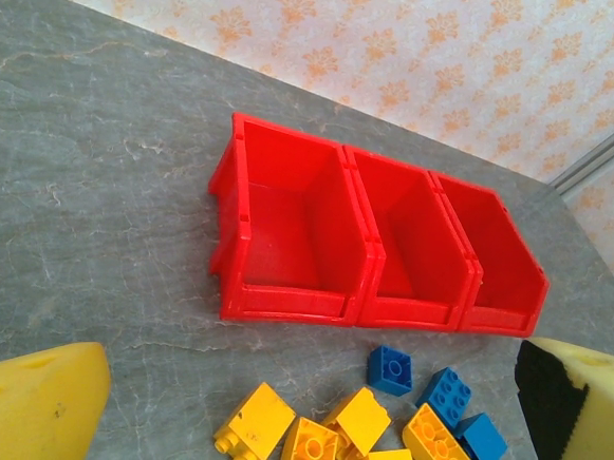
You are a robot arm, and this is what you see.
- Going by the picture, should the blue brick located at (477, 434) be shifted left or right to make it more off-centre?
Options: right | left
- right
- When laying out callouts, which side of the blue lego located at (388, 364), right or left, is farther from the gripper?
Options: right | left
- right
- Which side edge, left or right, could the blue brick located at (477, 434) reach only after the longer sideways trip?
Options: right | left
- left
